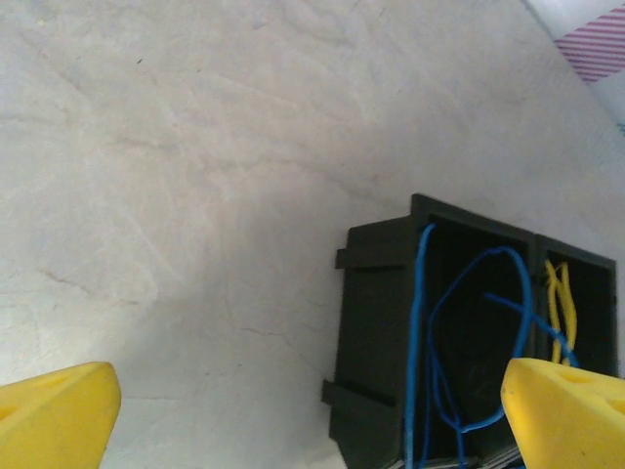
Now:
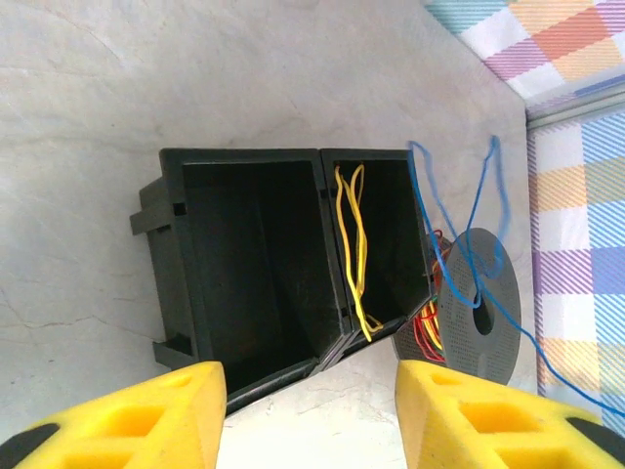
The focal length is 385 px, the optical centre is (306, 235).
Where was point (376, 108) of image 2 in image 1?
[558, 211]
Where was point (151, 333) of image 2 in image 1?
[322, 369]
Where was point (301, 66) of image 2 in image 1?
[499, 153]
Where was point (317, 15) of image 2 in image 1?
[521, 111]
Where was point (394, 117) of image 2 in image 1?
[573, 224]
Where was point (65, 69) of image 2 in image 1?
[321, 110]
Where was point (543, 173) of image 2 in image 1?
out of view
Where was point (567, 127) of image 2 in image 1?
out of view
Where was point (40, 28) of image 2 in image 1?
[314, 75]
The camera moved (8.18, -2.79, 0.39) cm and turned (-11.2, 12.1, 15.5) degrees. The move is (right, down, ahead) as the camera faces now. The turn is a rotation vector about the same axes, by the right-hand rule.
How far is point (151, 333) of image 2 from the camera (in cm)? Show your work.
Same point in image 1: (322, 369)
Lens distortion: small
Without the rotation = (322, 369) rotated by (11.2, -12.1, -15.5) degrees = (266, 292)
Parallax in x = 266 - 151 = 115 px
Pixels from centre = 266 - 306 = -40 px
Depth = (focal length · move right - pixels from centre · move ahead) / parallax = (385 · 8.18 - (-40) · 0.39) / 115 = (3149.3 - (-15.6)) / 115 = 3164.9 / 115 = 27.5 cm
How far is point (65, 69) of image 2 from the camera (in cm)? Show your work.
Same point in image 1: (321, 110)
Lens distortion: small
Without the rotation = (321, 110) rotated by (11.2, -12.1, -15.5) degrees = (188, 28)
Parallax in x = 188 - 65 = 123 px
Pixels from centre = 188 - 306 = -118 px
Depth = (focal length · move right - pixels from centre · move ahead) / parallax = (385 · 8.18 - (-118) · 0.39) / 123 = (3149.3 - (-46.02)) / 123 = 3195.32 / 123 = 26.0 cm
